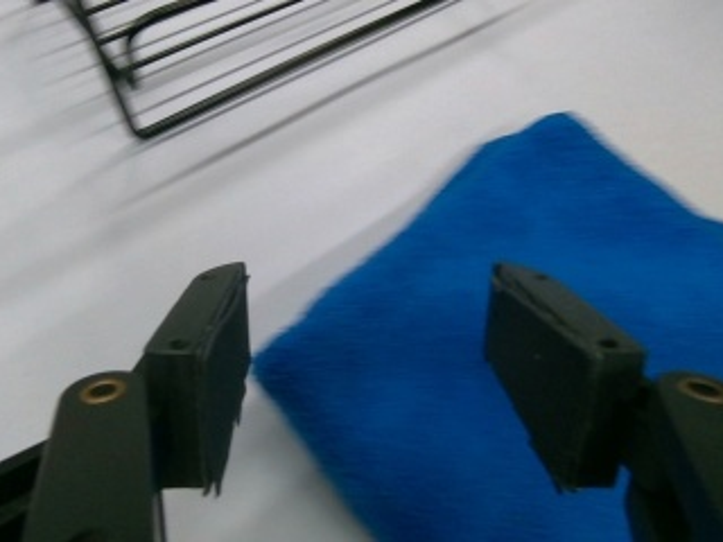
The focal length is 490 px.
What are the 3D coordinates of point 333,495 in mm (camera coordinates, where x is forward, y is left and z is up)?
(139, 8, -64)

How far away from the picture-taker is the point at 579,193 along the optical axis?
17.9cm

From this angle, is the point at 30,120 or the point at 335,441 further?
the point at 30,120

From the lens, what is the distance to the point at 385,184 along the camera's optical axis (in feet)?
0.64

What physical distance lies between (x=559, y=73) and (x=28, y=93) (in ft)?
0.78

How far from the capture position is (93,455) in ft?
0.17

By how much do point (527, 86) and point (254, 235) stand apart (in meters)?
0.15

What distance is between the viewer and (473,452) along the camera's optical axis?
4.76 inches

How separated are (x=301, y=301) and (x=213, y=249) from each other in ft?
0.12

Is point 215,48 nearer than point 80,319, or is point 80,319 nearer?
point 80,319

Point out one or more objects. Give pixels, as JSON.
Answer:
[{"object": "wire rack", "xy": [177, 68]}]

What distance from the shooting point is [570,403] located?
0.247 feet

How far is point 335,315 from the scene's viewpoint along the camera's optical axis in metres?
0.15

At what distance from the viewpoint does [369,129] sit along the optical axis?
0.679ft

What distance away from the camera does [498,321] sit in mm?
97

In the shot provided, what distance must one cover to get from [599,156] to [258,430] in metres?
0.15

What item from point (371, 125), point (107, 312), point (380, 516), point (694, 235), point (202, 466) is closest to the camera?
point (202, 466)

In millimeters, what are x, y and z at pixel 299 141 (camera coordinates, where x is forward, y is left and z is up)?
(199, 26, 53)
